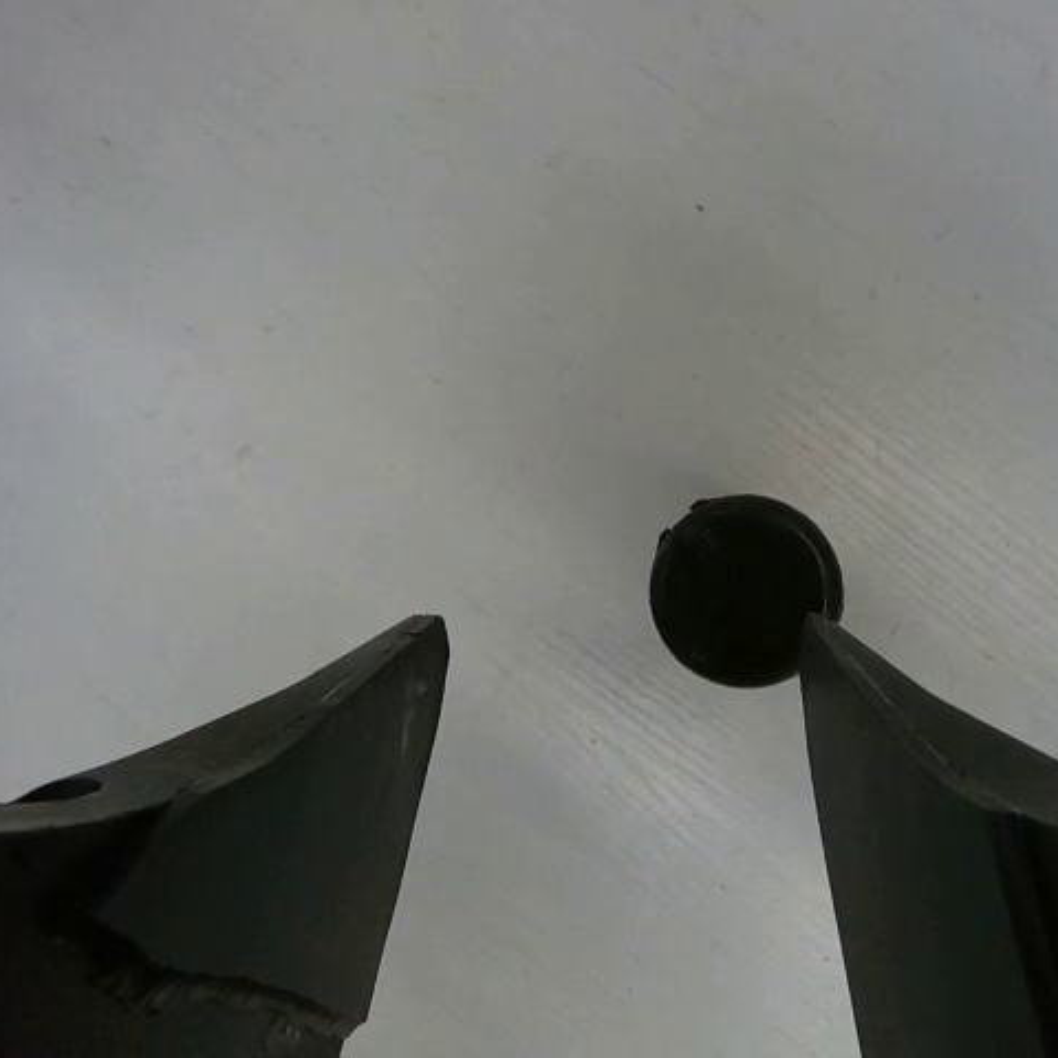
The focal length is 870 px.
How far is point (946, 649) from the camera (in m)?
0.276
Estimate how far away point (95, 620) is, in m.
0.321
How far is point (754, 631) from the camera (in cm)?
17.9
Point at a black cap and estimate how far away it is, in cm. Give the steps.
Location: (741, 587)
Edge pixels: (679, 662), (802, 515)
Size in the image = sqrt((802 - 679)^2 + (662 - 515)^2) = 192 px
Physical size: about 4.0 cm
Distance from the camera = focal length * physical size / size in the image = 870 * 4.0 / 192 = 18.1 cm
